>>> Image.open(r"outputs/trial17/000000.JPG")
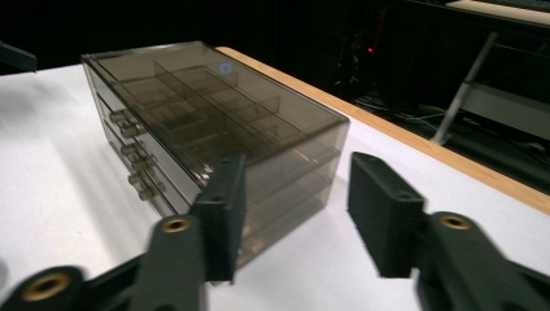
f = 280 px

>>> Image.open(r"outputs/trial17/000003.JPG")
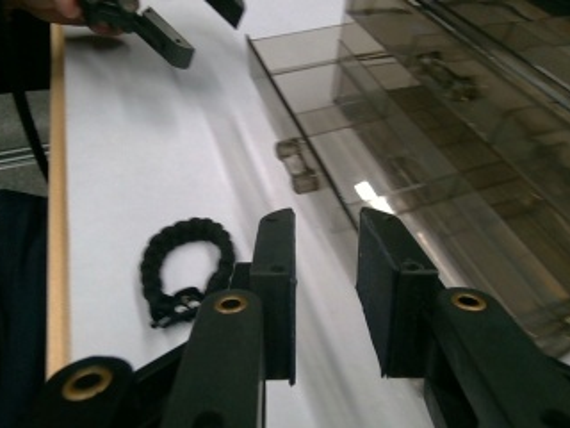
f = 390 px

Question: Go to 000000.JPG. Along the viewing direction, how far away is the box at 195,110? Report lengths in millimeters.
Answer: 276 mm

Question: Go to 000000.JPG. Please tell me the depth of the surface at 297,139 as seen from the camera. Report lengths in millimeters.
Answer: 196 mm

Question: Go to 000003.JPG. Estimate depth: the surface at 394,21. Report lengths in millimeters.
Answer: 218 mm

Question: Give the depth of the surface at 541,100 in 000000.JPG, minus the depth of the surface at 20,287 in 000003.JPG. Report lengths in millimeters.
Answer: 1136 mm

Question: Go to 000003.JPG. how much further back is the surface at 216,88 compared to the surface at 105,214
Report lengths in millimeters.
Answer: 94 mm

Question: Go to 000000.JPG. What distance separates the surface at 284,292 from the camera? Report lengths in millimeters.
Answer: 214 mm

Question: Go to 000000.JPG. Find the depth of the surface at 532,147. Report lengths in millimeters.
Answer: 1731 mm

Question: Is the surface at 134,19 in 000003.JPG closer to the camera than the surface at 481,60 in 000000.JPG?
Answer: Yes

